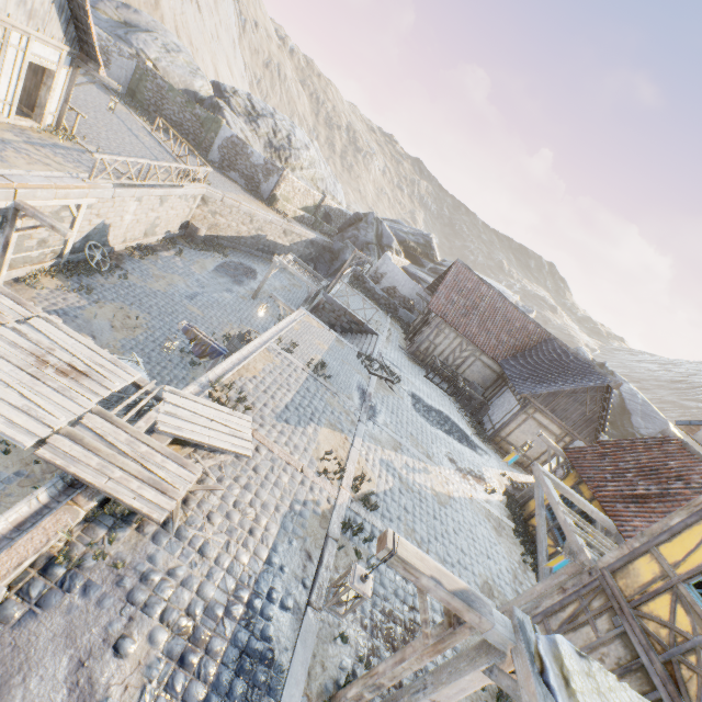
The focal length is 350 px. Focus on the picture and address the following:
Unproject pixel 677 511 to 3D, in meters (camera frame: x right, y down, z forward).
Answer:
(5.85, 2.88, 6.30)

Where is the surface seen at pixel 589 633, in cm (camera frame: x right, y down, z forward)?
(424, 502, 624)

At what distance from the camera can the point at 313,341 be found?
1422cm

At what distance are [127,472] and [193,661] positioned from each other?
2.71 meters

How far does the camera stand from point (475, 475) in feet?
45.8

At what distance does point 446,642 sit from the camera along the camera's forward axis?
4.07m

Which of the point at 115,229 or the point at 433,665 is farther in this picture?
the point at 115,229

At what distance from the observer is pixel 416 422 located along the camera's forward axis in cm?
1430

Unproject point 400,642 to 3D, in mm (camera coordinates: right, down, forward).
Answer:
(910, 5309, 6398)

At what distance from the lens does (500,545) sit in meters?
11.1

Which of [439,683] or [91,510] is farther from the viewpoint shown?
[91,510]

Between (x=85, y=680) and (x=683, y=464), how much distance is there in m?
15.5

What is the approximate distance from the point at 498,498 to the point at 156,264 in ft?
62.5

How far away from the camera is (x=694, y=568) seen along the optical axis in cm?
554

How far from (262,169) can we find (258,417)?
1046 inches

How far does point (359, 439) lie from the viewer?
10609 mm

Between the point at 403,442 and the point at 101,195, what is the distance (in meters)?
14.3

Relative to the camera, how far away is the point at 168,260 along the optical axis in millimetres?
18906

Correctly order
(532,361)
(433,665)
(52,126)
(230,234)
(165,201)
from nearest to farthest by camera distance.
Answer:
1. (433,665)
2. (52,126)
3. (165,201)
4. (532,361)
5. (230,234)

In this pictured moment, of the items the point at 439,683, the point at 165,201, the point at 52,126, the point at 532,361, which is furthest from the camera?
the point at 532,361

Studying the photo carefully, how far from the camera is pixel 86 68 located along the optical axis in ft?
44.1

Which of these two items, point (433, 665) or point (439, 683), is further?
point (433, 665)

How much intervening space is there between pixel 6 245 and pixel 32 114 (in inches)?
301
